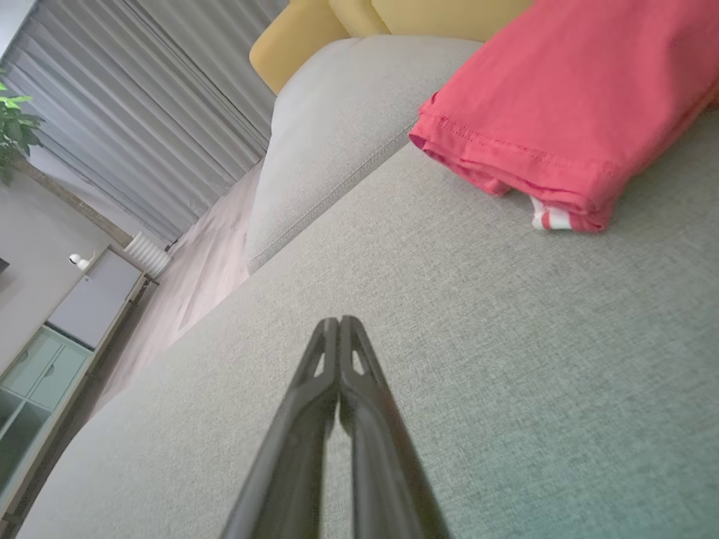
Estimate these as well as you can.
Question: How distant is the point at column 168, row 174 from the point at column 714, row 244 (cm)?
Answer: 417

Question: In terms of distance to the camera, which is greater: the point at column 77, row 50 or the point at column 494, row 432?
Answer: point at column 77, row 50

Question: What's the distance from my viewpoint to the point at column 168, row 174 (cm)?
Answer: 365

